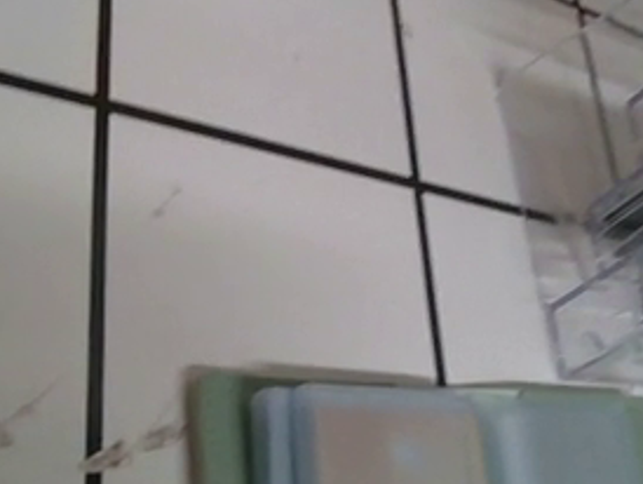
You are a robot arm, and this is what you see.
**Question:** So how far is the surface at x=41, y=419 from the surface at x=515, y=379 in m? Roughly is fine.
**Answer:** Approx. 0.14 metres.

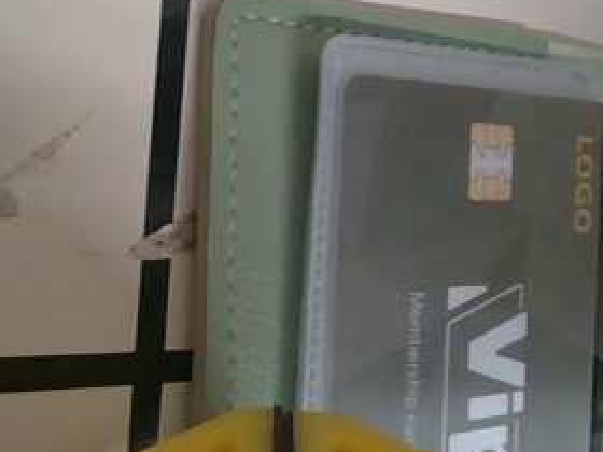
**Question:** So how far is the grey card @ x=457, y=250 from the surface at x=461, y=24 in m? Roughly is fine.
**Answer:** Approx. 0.03 metres.

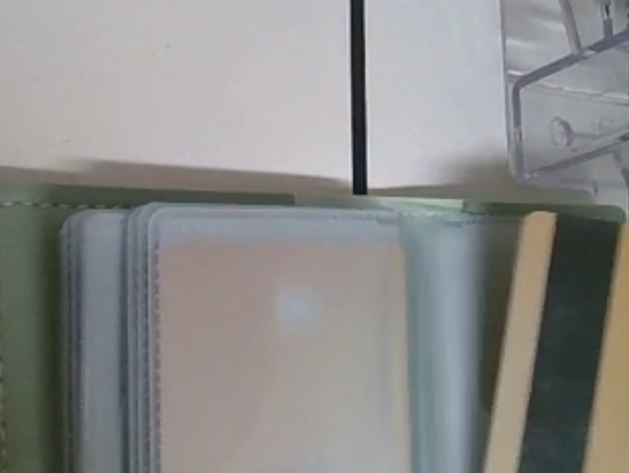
**Question:** So how far is the pale credit card @ x=272, y=364 from the surface at x=84, y=171 in m? Roughly is fine.
**Answer:** Approx. 0.04 metres.

